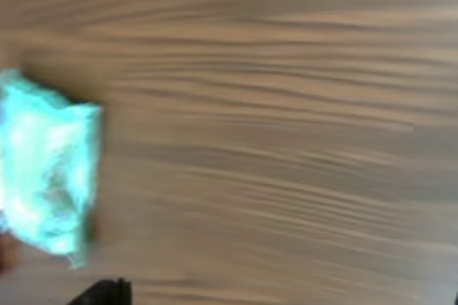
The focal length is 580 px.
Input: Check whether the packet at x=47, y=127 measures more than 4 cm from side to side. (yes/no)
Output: yes
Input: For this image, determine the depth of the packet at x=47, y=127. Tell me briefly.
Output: 35.9 cm or so.
